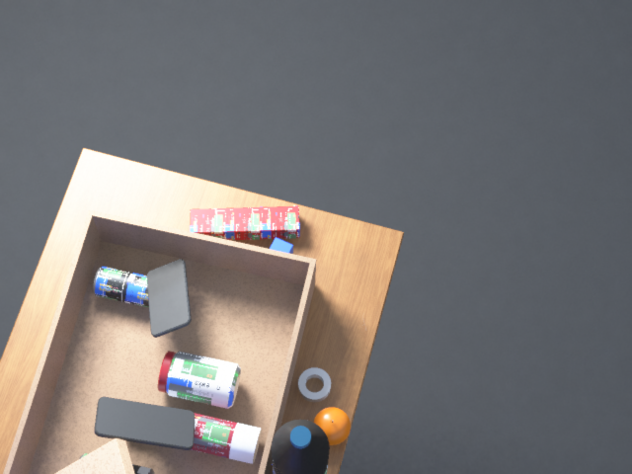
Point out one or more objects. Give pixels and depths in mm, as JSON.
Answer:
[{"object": "box", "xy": [246, 222], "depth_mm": 2232}, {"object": "phone", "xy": [144, 423], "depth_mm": 2033}]

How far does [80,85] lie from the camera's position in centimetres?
324.2

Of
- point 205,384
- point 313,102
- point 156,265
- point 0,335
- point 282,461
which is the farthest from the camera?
point 313,102

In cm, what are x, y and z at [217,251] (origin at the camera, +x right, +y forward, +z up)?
(-17.0, 216.9, -2.5)

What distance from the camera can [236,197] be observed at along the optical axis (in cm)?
229.5

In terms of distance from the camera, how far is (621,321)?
9.917ft

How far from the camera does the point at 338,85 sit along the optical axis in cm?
325.4

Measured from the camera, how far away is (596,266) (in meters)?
3.076

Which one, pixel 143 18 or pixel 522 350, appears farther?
pixel 143 18

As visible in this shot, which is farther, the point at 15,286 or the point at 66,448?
the point at 15,286

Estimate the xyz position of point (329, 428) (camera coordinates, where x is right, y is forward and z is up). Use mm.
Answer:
(22, 2078, -316)

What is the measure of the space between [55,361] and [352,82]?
1400 millimetres

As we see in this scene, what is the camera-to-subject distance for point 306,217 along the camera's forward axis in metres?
2.282

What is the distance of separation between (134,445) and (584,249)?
4.625ft

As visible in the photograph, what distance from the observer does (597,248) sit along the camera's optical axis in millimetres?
3094

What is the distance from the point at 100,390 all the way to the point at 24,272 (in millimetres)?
973

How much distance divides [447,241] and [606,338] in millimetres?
446

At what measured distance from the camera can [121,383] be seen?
2.156 metres
